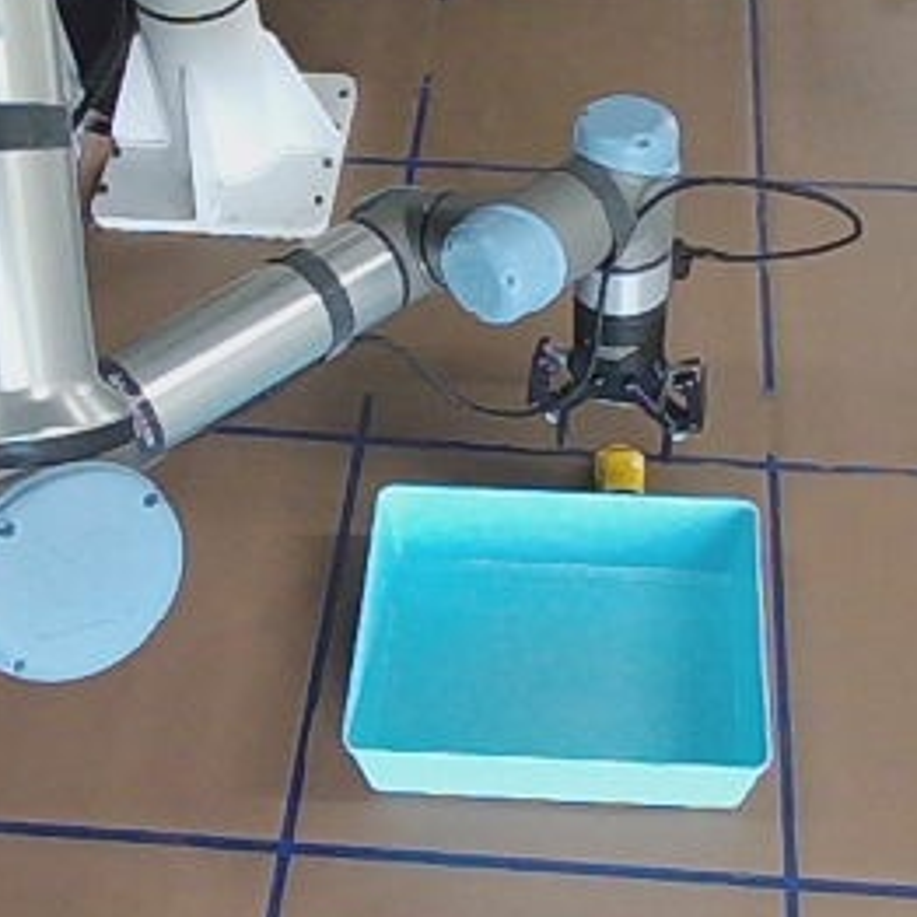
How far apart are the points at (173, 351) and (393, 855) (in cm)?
43.8
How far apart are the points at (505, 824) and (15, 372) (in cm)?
56.7
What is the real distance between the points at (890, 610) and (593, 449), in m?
0.311
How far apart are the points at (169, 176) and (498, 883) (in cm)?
87.6
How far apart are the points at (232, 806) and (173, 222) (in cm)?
67.9
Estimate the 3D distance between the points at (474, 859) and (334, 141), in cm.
83.8
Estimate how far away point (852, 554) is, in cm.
118.3
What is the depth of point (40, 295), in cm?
62.8
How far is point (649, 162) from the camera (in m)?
0.896
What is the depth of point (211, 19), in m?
1.282
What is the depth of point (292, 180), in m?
1.444
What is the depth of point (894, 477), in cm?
123.0
